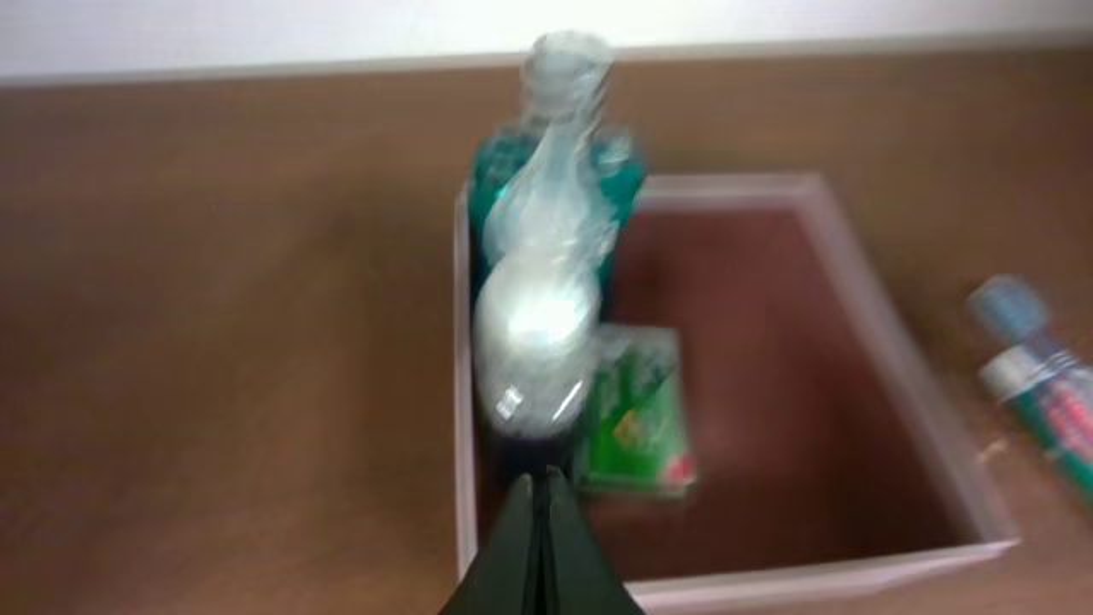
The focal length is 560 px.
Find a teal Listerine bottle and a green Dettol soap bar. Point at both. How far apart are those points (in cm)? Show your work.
Teal Listerine bottle: pixel (567, 65), depth ≈ 19.6 cm
Green Dettol soap bar: pixel (632, 460), depth ≈ 26.8 cm
Difference across the image ≈ 16.3 cm
Depth difference = 26.8 - 19.6 = 7.2 cm
Straight-line distance = √(difference across the image² + depth difference²) = √(16.3² + 7.2²) = 17.8 cm
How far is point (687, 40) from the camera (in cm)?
53.0
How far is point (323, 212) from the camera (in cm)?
38.7
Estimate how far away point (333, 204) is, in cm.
39.3
